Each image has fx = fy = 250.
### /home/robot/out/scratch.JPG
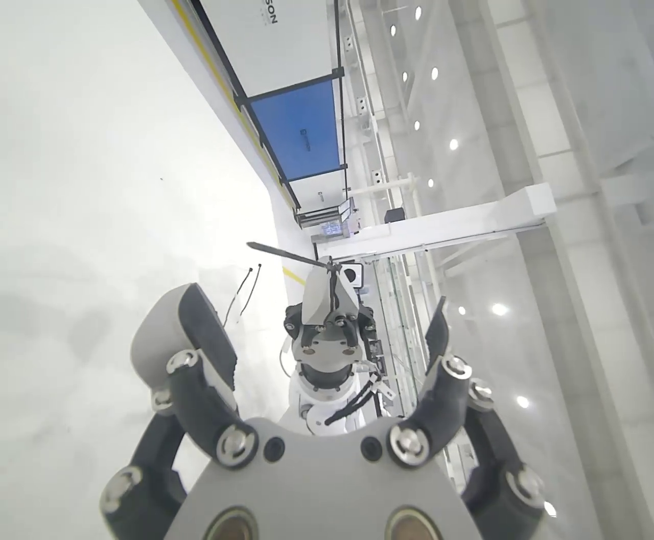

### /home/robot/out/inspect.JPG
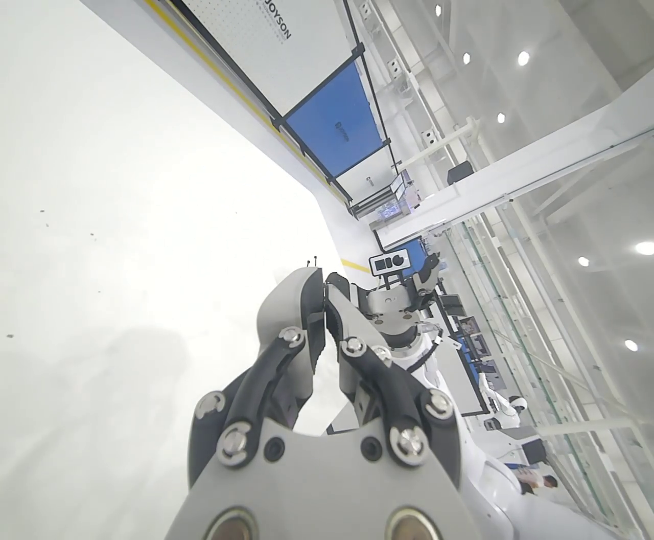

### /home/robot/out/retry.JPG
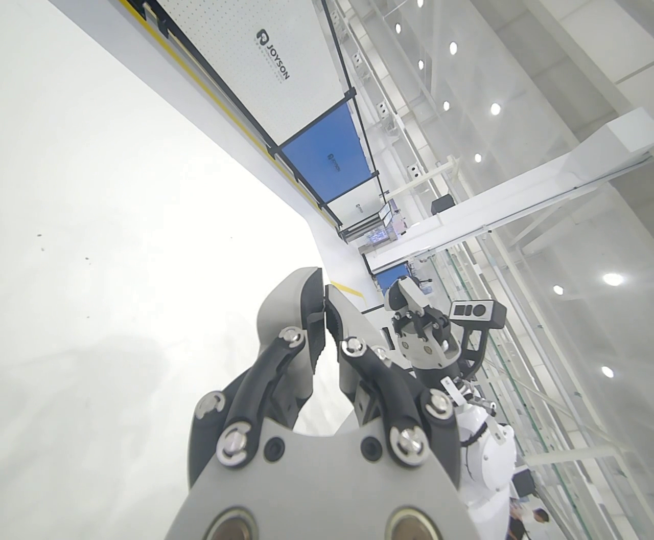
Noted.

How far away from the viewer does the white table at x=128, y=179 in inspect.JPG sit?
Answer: 23 centimetres
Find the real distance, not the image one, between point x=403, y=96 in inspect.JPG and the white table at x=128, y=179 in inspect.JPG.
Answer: 551 centimetres
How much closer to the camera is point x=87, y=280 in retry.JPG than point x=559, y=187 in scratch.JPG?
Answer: 213 centimetres
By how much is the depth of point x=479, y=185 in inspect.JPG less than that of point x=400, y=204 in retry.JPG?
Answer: 186 centimetres
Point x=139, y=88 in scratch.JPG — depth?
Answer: 24 centimetres
